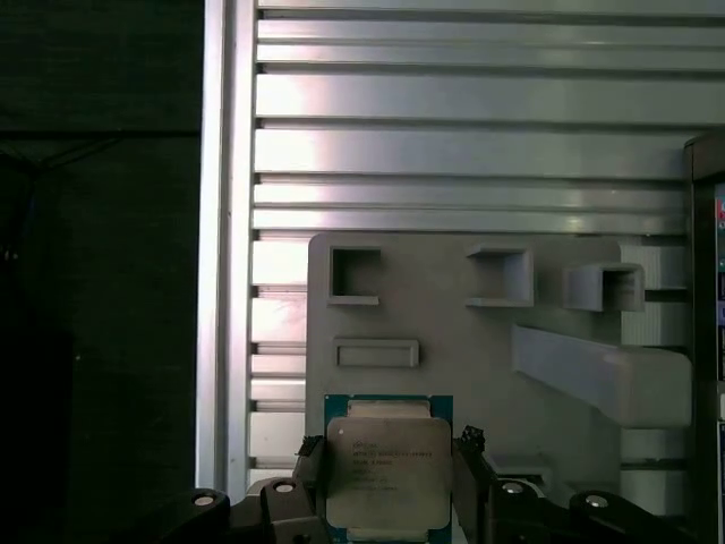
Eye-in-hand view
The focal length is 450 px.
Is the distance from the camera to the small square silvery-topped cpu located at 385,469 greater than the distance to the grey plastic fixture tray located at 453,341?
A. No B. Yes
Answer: A
